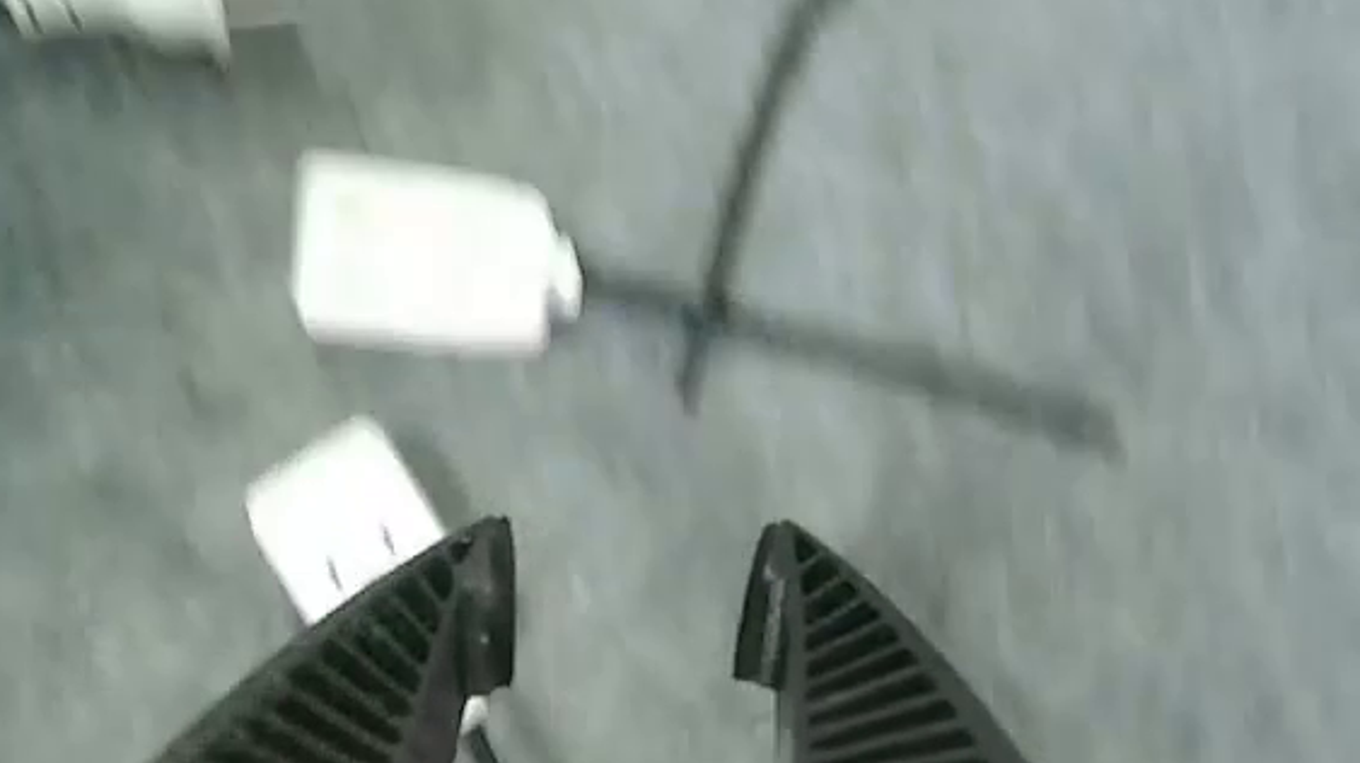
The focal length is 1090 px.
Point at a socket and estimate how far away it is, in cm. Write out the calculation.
Pixel: (349, 515)
Edges: (266, 561), (409, 472)
Size in pixels = sqrt((409 - 266)^2 + (561 - 472)^2) = 168 px
Actual size ≈ 3.1 cm
Depth = focal length * actual size / size in pixels = 1090 * 3.1 / 168 = 20.1 cm
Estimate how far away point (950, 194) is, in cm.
25.9
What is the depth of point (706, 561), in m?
0.25
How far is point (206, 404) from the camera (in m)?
0.22
